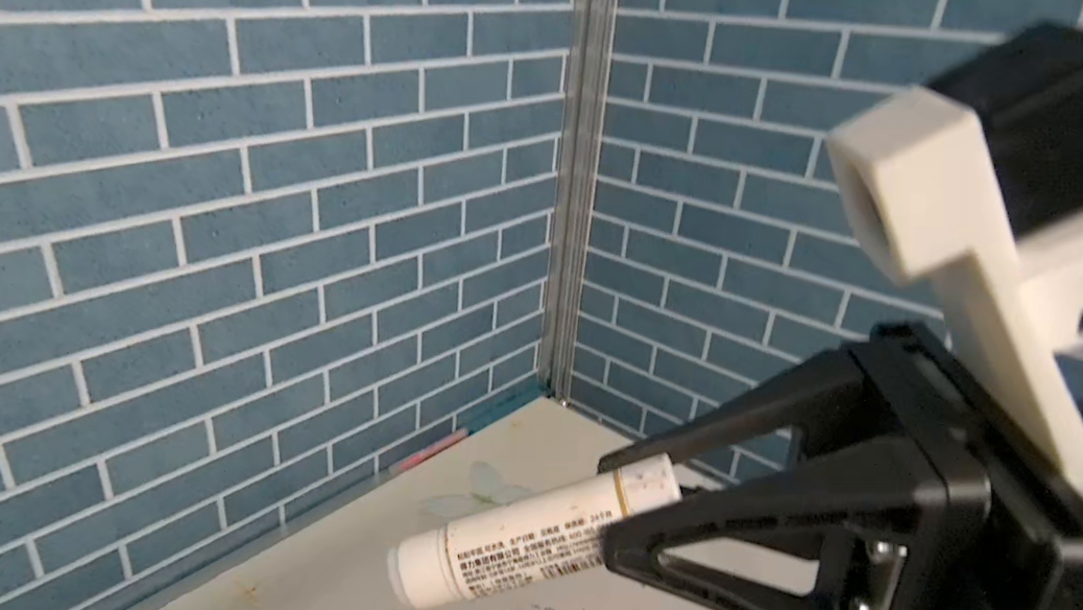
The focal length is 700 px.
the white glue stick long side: 9.3 centimetres
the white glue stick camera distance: 21.2 centimetres
